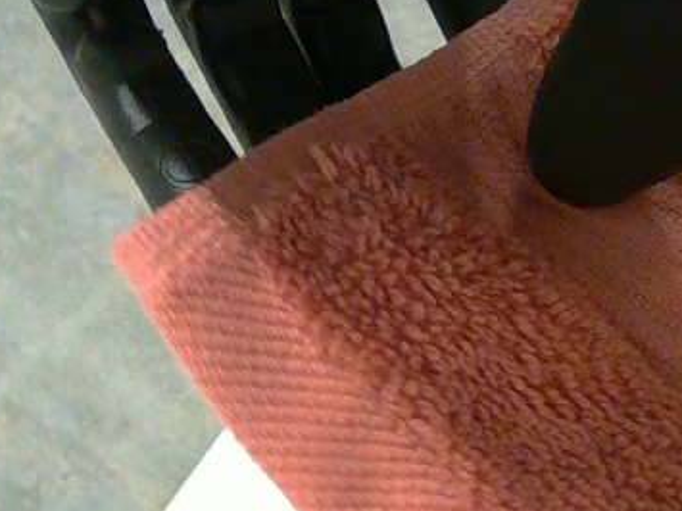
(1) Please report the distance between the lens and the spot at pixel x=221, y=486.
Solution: 0.449 m
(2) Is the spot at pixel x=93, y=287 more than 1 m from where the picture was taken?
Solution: No
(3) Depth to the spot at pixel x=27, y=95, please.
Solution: 0.479 m
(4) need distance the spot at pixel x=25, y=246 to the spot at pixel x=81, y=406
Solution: 0.110 m
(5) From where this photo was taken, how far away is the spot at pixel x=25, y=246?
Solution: 0.492 m
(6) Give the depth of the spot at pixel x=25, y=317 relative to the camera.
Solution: 0.499 m
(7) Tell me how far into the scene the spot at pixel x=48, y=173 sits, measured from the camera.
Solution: 0.488 m
